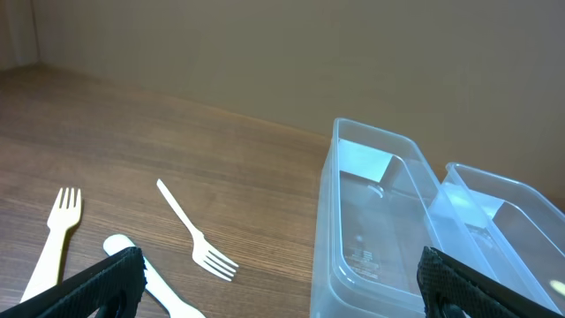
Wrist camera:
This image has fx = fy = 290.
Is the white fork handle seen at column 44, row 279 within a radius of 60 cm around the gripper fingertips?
Yes
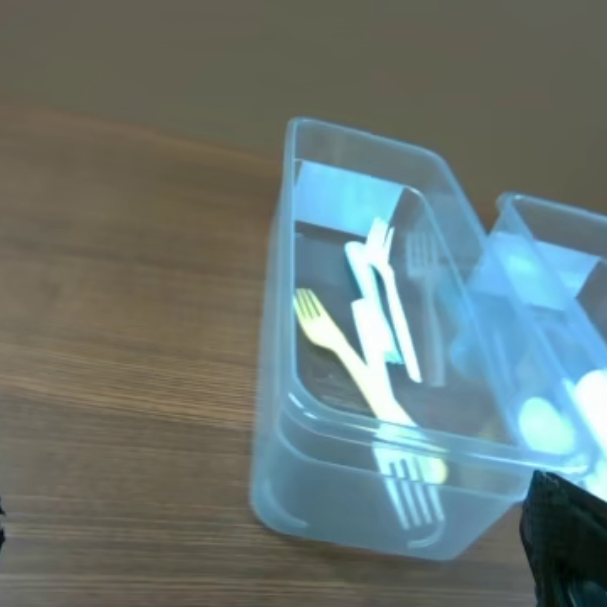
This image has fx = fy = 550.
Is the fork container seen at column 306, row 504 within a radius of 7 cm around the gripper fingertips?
No
